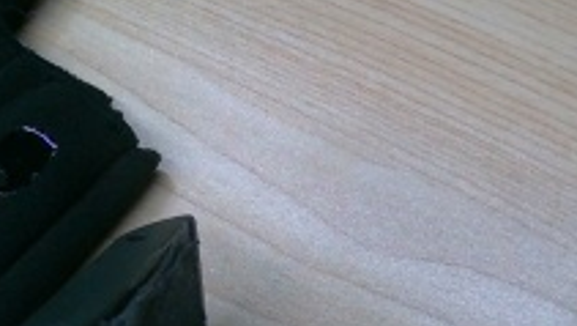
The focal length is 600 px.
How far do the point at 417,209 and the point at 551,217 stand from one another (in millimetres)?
26

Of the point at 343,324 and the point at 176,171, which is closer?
the point at 343,324

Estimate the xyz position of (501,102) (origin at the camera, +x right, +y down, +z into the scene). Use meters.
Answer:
(0.046, -0.013, 0.125)

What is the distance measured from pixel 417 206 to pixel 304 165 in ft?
0.08

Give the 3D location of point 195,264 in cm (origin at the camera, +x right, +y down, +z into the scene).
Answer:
(-1.3, 1.5, 8.9)

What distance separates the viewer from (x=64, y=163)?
0.12 meters

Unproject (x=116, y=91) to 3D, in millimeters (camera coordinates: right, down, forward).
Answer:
(-37, -15, 138)

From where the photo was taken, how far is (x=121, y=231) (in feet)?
0.39

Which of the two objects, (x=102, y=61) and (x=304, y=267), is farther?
(x=102, y=61)

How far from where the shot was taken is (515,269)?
10.5 centimetres

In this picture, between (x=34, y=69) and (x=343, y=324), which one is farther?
(x=34, y=69)

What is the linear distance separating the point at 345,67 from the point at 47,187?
0.214 feet

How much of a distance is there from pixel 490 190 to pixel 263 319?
0.05 metres

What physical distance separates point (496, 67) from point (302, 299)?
6.9 centimetres

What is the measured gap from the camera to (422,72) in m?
0.13

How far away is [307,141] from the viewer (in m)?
0.12

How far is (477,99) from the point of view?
0.415 feet

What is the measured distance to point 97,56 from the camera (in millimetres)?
144

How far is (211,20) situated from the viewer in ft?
0.48

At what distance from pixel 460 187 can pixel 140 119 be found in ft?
0.23

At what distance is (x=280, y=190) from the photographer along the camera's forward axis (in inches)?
4.71
